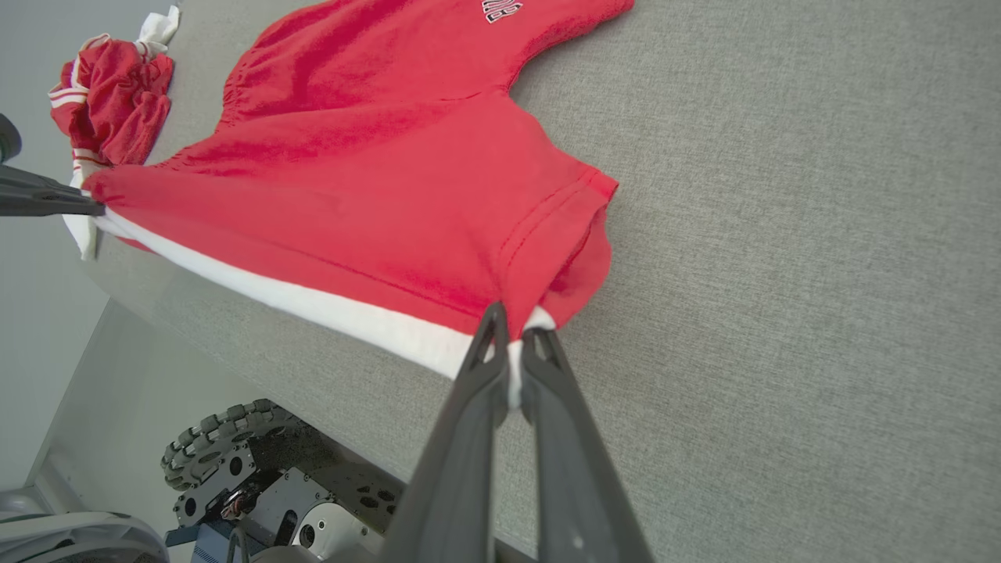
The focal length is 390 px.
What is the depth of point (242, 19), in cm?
42.7
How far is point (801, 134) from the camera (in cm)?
20.0
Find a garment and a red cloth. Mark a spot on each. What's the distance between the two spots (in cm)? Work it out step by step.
Garment: at (380, 202), depth ≈ 21.9 cm
Red cloth: at (109, 95), depth ≈ 40.0 cm
Gap across the image ≈ 39.3 cm
Depth gap = 40.0 − 21.9 = 18.1 cm
Total distance = √(gap across the image² + depth gap²) = √(39.3² + 18.1²) = 43.3 cm
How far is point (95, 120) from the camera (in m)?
0.399
